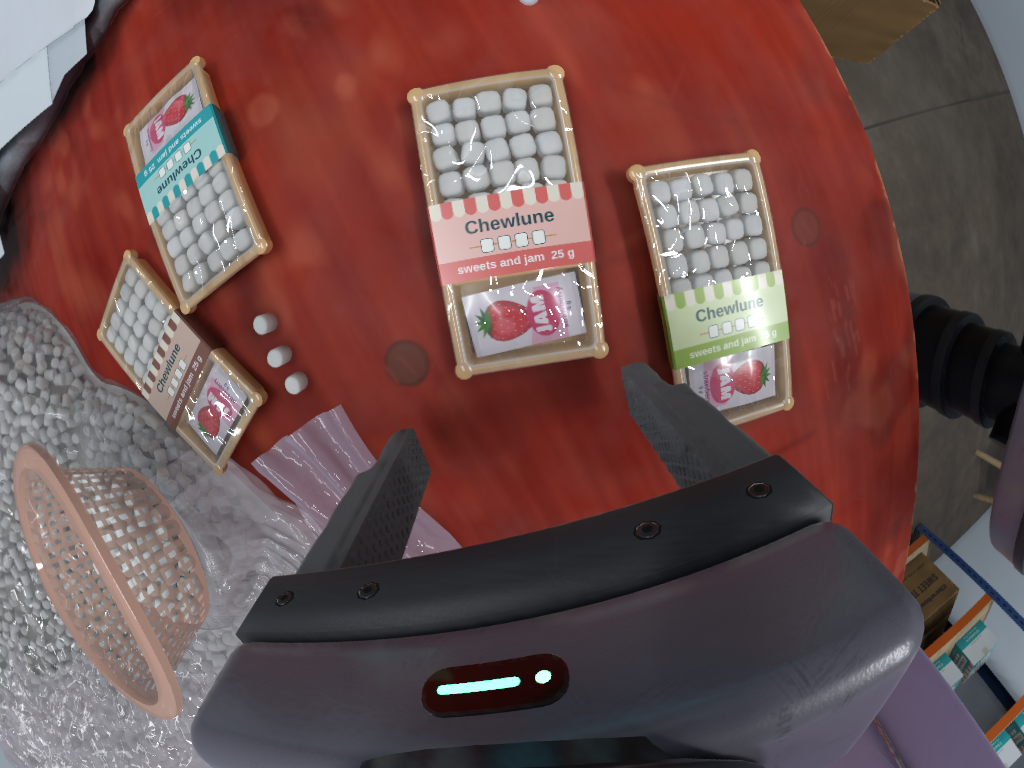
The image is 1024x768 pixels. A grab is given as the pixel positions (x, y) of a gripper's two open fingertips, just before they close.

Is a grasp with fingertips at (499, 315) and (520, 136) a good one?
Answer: No

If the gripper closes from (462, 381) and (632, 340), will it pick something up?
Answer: No

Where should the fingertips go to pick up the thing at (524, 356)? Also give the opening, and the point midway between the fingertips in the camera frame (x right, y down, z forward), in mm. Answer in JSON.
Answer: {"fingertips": [[413, 237], [605, 206]], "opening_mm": 90, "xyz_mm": [-1, -75, 184]}

